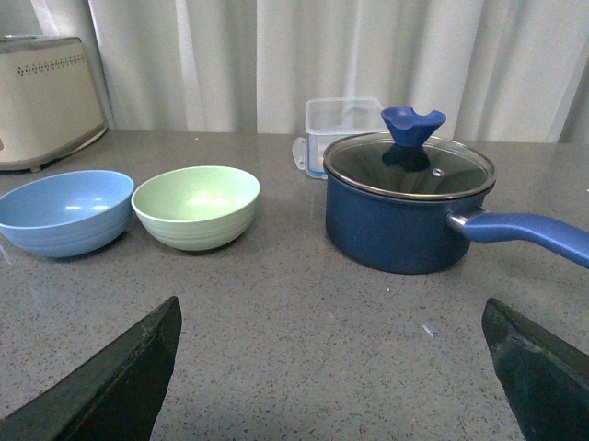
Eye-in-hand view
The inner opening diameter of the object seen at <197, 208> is 5 inches.
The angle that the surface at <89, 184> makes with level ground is 65°.
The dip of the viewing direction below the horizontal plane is 30°.
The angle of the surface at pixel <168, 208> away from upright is 34°.
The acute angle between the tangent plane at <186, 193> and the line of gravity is 31°.
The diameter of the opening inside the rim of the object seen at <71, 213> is 5 inches.
